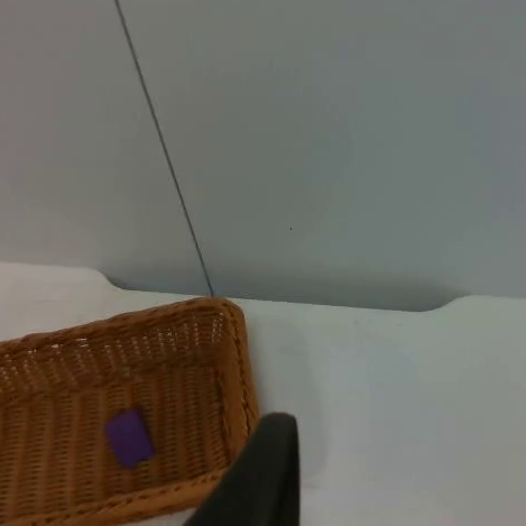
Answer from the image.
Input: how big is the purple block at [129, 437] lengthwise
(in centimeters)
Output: 4.7 centimeters
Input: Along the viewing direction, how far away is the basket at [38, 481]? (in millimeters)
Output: 605 millimeters
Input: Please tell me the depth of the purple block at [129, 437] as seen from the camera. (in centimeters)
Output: 59.9 centimeters
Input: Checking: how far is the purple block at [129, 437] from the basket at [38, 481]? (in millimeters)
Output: 90 millimeters
